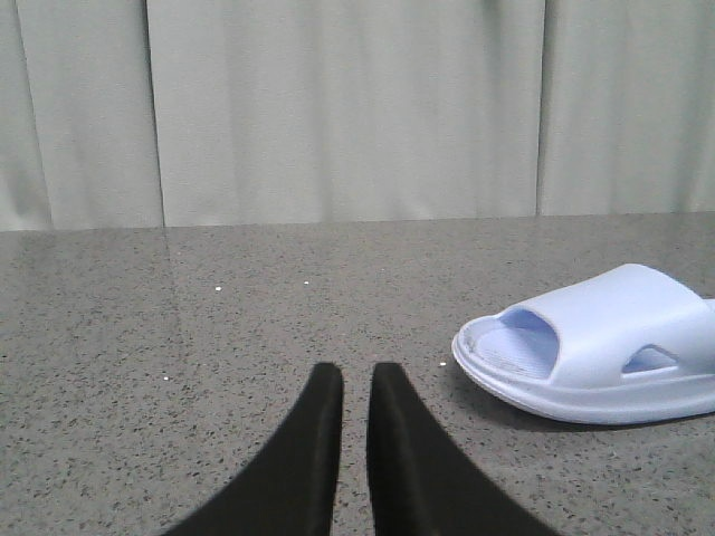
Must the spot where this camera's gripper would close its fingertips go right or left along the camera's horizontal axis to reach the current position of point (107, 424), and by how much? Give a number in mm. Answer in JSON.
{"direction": "left", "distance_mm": 129}

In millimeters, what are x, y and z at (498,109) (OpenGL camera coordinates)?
(162, 157, -638)

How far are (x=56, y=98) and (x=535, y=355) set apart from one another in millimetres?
532

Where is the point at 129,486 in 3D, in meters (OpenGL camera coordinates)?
(-0.101, -0.106, -0.246)

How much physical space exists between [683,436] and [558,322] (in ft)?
0.258

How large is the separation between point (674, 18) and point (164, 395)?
67.4 centimetres

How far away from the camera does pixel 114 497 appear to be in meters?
0.239

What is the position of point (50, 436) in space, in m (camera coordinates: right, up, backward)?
(-0.155, -0.096, -0.280)

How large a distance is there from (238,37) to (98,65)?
14.6 centimetres

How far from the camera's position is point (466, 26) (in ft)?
1.985

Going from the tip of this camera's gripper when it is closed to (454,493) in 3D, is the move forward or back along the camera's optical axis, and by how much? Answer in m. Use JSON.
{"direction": "back", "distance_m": 0.046}

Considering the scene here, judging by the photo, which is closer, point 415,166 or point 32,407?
point 32,407

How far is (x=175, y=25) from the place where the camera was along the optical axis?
56.1cm

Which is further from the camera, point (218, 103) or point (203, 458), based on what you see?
point (218, 103)

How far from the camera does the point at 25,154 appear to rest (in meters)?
0.592

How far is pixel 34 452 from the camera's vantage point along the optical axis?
26.8 cm

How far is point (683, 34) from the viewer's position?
645mm

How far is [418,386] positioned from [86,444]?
0.175 meters

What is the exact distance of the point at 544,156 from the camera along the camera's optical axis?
653 millimetres

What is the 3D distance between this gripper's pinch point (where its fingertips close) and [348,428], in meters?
0.177

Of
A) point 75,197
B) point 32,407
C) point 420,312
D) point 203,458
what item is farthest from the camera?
point 75,197

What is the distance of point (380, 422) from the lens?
9.3 centimetres

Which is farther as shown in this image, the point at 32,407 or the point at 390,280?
the point at 390,280

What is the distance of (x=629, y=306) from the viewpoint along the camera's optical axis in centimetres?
29.5

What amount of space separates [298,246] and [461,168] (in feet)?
0.731

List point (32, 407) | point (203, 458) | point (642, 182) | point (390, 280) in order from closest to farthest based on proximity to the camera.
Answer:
point (203, 458) → point (32, 407) → point (390, 280) → point (642, 182)

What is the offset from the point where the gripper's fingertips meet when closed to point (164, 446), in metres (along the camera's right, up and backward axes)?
(-0.094, -0.065, -0.155)
